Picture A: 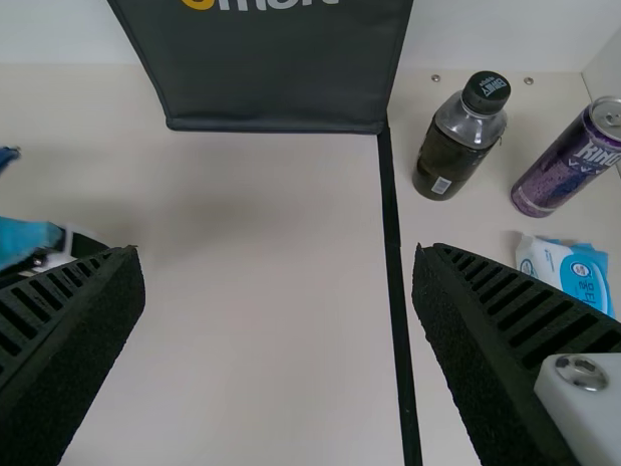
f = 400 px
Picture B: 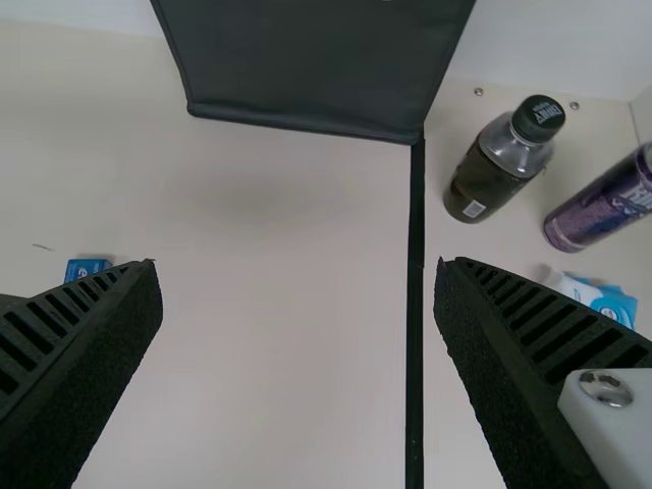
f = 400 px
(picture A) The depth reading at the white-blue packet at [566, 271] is 407 millimeters.
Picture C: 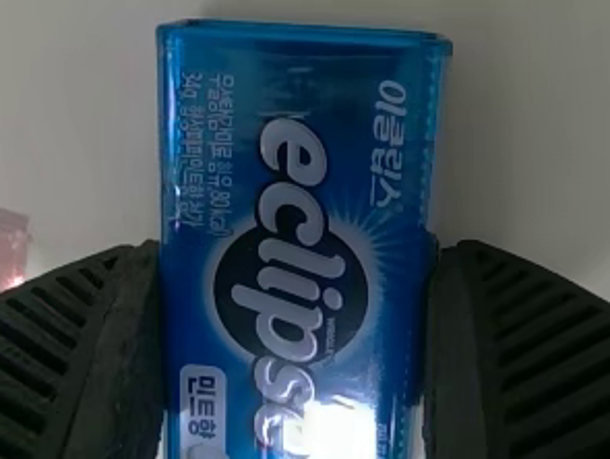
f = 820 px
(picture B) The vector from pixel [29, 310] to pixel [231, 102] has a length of 453 millimeters.
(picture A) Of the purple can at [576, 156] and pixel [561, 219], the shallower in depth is the purple can at [576, 156].
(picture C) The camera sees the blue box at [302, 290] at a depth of 109 millimeters.
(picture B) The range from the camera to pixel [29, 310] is 83 millimeters.
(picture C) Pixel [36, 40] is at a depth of 131 millimeters.
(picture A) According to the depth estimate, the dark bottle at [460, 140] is 399 millimeters from the camera.
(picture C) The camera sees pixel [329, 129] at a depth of 100 millimeters.
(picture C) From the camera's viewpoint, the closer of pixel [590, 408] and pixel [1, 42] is pixel [590, 408].
